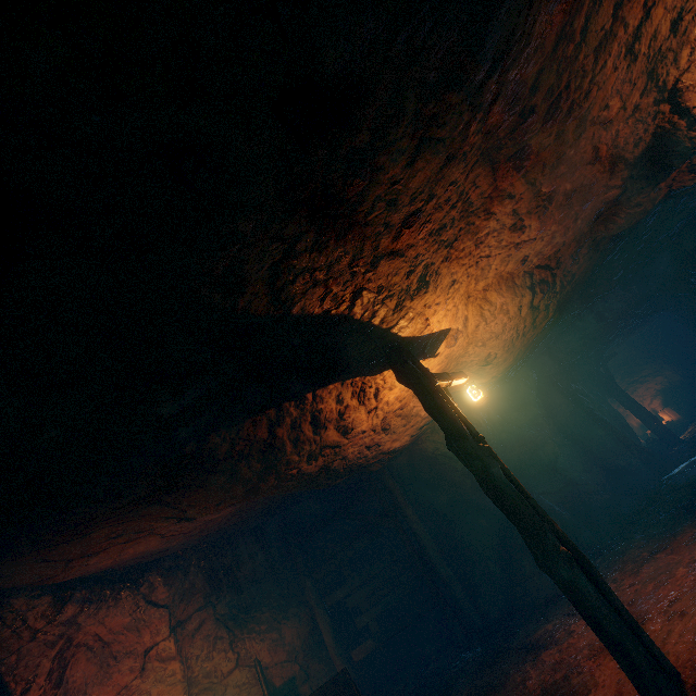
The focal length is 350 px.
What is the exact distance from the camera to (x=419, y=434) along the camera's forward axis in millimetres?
9352

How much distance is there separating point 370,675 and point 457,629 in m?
3.20

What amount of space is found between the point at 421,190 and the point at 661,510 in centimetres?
968

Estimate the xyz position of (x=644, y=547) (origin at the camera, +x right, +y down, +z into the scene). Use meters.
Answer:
(5.85, 3.94, 6.87)

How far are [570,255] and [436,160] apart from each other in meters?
5.59

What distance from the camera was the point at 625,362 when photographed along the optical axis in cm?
1923

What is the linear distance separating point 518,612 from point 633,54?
10.6 meters

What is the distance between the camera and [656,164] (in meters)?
6.06

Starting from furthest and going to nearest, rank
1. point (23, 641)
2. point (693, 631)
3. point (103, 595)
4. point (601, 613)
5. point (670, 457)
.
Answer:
1. point (670, 457)
2. point (103, 595)
3. point (23, 641)
4. point (693, 631)
5. point (601, 613)

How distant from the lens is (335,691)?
675 centimetres

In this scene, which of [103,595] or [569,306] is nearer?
[103,595]

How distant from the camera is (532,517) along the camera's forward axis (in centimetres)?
422

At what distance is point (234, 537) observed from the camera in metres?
9.97

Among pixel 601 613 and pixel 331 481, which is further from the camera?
pixel 331 481

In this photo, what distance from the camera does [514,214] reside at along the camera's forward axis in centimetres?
560

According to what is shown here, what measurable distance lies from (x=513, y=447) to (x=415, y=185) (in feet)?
34.2

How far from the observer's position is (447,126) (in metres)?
3.29

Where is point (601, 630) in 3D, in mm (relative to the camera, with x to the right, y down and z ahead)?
(2635, 2929, 3611)

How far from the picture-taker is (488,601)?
27.9 ft

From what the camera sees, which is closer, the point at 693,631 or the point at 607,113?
the point at 693,631

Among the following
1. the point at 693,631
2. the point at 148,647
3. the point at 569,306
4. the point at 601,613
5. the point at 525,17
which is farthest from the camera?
the point at 569,306

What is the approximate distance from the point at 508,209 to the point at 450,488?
873cm

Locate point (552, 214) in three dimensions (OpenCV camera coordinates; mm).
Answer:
(3555, -2310, 6035)
